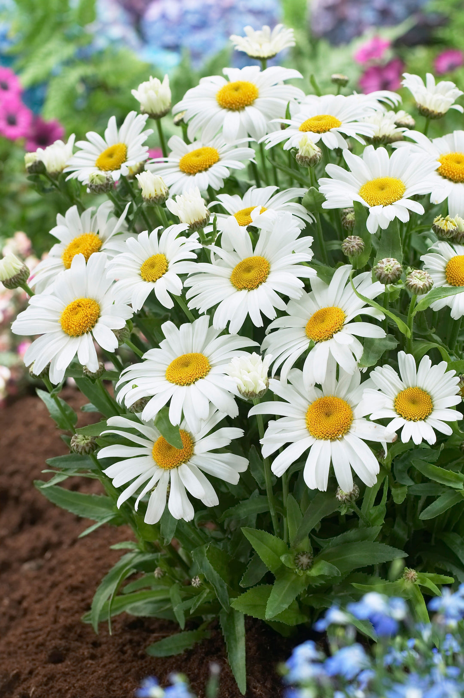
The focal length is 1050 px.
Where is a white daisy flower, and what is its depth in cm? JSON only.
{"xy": [171, 464], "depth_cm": 57.8}
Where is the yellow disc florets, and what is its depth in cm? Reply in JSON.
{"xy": [328, 418], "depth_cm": 55.5}
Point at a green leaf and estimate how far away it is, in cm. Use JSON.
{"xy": [267, 547], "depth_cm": 57.8}
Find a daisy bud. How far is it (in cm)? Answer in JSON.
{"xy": [250, 375], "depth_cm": 52.7}
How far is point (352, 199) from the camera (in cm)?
56.5
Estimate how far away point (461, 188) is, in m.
0.603
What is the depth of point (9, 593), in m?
0.824
